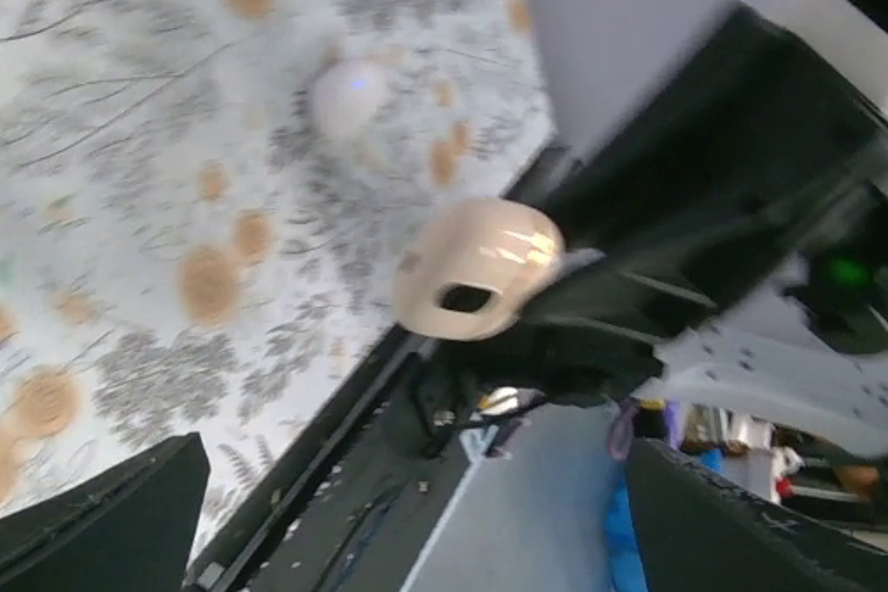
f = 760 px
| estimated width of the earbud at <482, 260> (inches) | 2.0 |
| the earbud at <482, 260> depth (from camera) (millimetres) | 218 |
